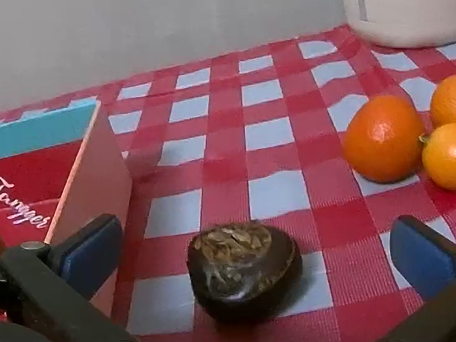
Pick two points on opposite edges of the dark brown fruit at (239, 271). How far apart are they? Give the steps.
True span ≈ 4.1 cm
Edges: (189, 276), (299, 266)
Span in pixels = √((299 − 189)² + (276 − 266)²) = 110 px
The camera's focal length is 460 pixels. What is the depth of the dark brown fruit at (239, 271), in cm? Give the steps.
Depth = focal length × true span / span in pixels = 460 × 4.1 / 110 = 17.1 cm
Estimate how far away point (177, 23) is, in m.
0.476
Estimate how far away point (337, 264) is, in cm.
18.5
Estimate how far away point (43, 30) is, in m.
0.468
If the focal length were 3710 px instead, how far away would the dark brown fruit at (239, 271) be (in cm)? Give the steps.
Depth = focal length × true span / span in pixels = 3710 × 4.1 / 110 = 138.3 cm
